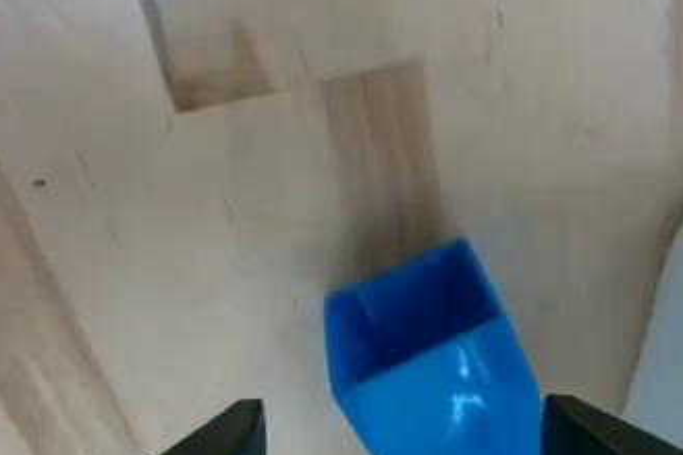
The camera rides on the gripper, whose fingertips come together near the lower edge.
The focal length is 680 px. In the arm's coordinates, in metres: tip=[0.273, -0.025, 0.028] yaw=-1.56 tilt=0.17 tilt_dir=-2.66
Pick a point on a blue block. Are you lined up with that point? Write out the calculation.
Blue block: pixel (432, 385)
Spot straight below the gripper: (411, 405)
Offset right in the image: about 0.004 m
Offset up in the image: about 0.004 m
Image right, in the arm's axes = (cos(yaw), sin(yaw)) = (cos(-1.56), sin(-1.56)) = (0.011, -1.000)
Image up, in the arm's axes = (-sin(yaw), cos(yaw)) = (1.000, 0.011)
Move = offset right * image right + offset up * image up = 0.004 * (0.011, -1.000) + 0.004 * (1.000, 0.011) = (0.004, -0.004) m
New position = tip + move = (0.273, -0.025) + (0.004, -0.004) = (0.277, -0.029) m
Distance to move = sqrt(0.004^2 + (-0.004)^2) = 0.006 m
Lined up (within 0.02 m)? 0.006 < 0.02, so yes
